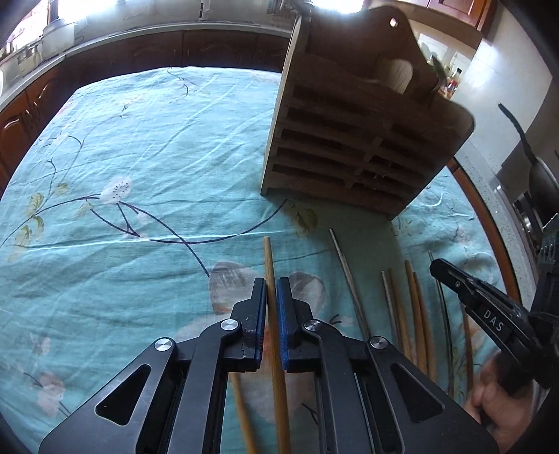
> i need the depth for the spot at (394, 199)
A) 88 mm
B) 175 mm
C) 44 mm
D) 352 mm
B
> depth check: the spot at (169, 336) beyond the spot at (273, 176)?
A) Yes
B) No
B
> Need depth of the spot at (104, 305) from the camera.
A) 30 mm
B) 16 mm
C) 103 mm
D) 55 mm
C
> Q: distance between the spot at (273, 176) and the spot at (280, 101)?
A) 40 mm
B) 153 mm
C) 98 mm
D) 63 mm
D
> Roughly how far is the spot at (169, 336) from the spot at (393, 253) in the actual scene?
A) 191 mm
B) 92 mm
A
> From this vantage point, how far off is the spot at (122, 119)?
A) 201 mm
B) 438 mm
A
